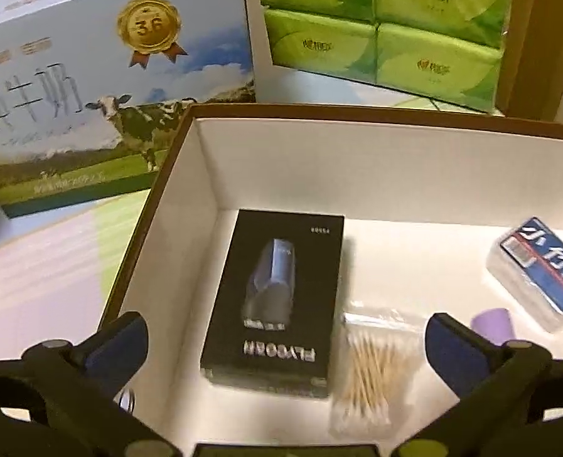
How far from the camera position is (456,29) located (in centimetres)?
39.8

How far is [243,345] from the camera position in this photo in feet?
0.925

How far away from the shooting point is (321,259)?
1.042 ft

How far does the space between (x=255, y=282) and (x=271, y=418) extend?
0.304 ft

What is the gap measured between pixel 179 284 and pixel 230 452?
0.856ft

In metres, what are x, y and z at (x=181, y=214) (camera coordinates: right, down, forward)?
(-0.067, -0.010, 0.311)

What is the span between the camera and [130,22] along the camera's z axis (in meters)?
0.299

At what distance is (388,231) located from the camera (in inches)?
14.96

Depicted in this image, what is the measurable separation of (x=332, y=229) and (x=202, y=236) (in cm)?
10.0

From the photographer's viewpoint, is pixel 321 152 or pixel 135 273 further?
pixel 321 152

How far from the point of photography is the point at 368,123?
1.007ft

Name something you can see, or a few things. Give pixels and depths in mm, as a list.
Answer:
- table [36,258]: 390 mm
- black shaver box [277,302]: 299 mm
- blue card pack [544,271]: 307 mm

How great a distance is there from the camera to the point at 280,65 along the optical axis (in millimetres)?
535

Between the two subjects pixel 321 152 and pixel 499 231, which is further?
pixel 499 231

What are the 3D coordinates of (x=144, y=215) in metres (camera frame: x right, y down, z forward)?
(-0.080, -0.007, 0.267)

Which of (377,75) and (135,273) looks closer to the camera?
(135,273)

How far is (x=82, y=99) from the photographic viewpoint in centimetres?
33.9

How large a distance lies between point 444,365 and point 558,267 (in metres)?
0.242
